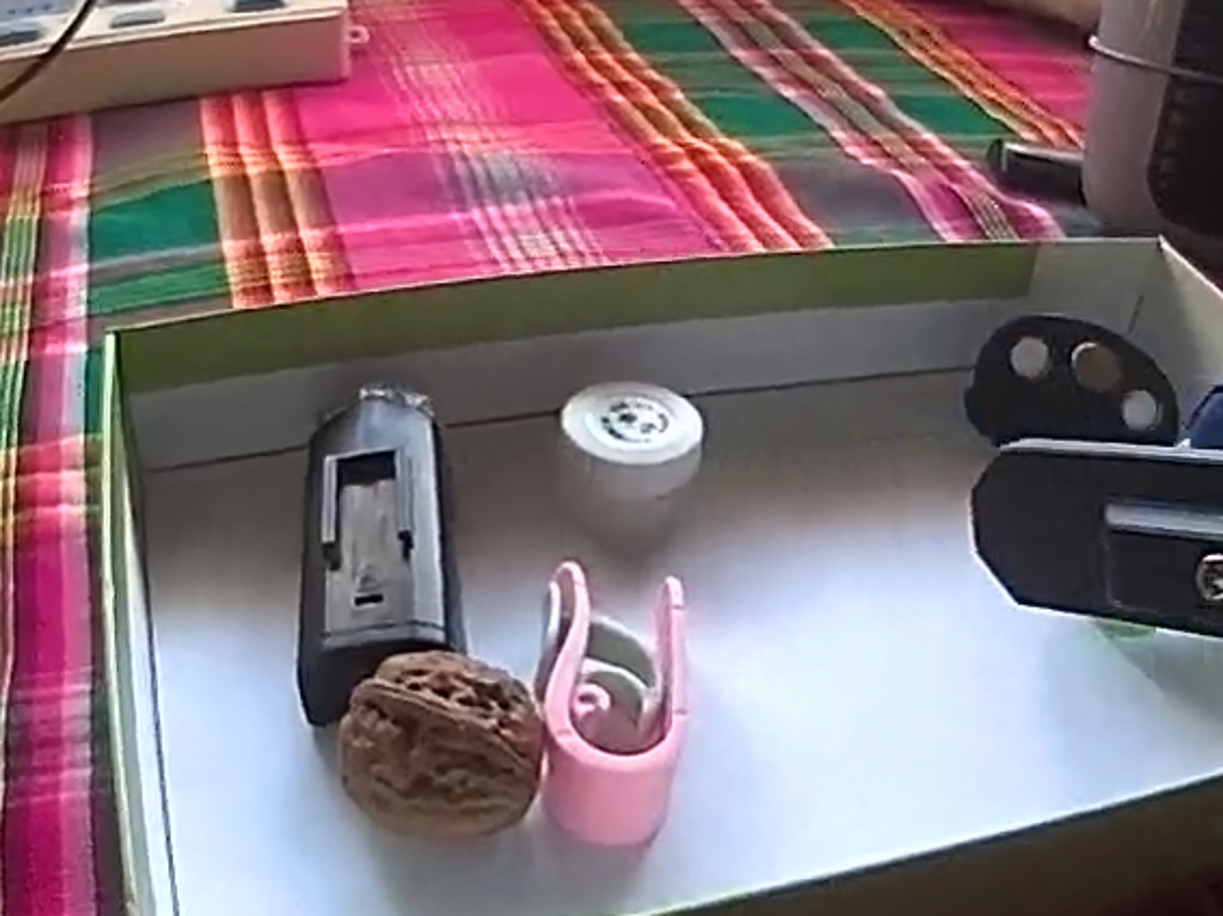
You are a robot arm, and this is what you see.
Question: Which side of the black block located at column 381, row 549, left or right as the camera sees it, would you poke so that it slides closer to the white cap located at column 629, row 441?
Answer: left

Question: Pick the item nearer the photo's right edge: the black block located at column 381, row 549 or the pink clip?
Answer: the pink clip

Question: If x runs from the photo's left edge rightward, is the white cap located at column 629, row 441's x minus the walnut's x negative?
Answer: no

